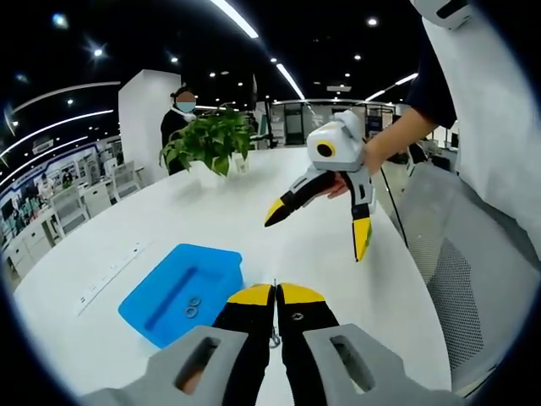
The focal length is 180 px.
Measured point to point, the potted plant at (207, 144) and pixel (155, 92) are three hundred eight centimetres apart.
The container at (152, 308) sits eighteen centimetres from the camera.
Measured from the camera, the farther of pixel (155, 92) and the potted plant at (207, 144) is pixel (155, 92).
The depth at pixel (269, 189) is sixty-four centimetres.
The container at (152, 308) and pixel (226, 269) sit about fourteen centimetres from each other.
Looking through the camera, pixel (149, 228) is about forty-three centimetres away.
